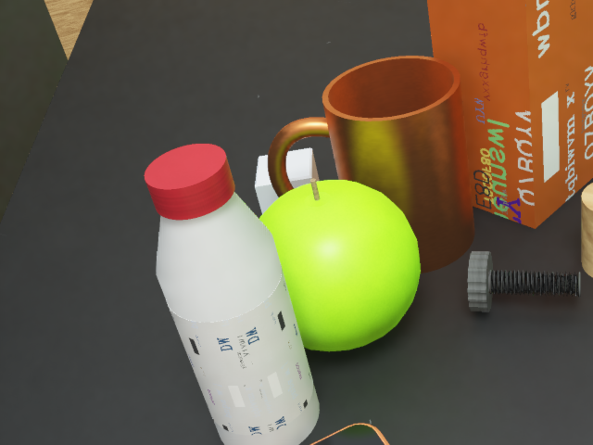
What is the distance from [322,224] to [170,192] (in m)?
0.088

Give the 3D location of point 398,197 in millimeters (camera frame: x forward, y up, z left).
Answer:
(389, 12, -50)

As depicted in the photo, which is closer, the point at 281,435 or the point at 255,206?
the point at 281,435

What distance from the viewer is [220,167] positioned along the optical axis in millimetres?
277

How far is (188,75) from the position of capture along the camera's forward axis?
692 millimetres

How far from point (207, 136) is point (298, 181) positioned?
158mm

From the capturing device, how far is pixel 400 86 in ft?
1.392

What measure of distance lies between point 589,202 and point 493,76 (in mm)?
77

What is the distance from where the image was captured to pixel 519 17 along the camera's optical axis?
1.183ft

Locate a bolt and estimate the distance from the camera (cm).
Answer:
[511,282], 37.2 cm

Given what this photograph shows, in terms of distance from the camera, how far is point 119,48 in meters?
0.782

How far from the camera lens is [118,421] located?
0.374 metres

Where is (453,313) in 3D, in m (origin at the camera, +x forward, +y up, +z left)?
(0.387, -0.044, -0.076)

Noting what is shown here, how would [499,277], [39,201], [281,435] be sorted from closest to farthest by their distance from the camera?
[281,435] → [499,277] → [39,201]

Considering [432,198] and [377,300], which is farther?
[432,198]

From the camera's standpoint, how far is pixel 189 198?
27.4cm

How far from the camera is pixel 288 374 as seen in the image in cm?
32.2
